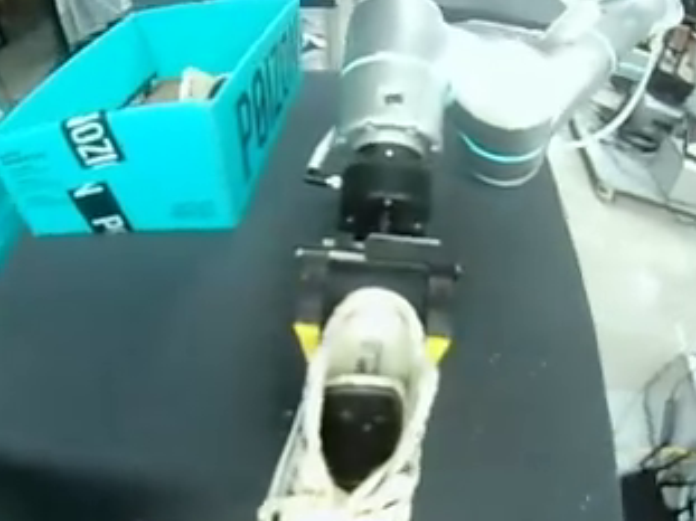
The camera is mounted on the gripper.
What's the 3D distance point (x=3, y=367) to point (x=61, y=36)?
333.4 centimetres
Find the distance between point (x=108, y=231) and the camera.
49.5 centimetres
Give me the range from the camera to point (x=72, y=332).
40.3 centimetres
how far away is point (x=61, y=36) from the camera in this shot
265.1 centimetres
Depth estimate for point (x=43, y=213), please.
47.3 centimetres
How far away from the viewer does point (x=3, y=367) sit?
37.3 centimetres
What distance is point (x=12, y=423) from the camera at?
33.4 centimetres
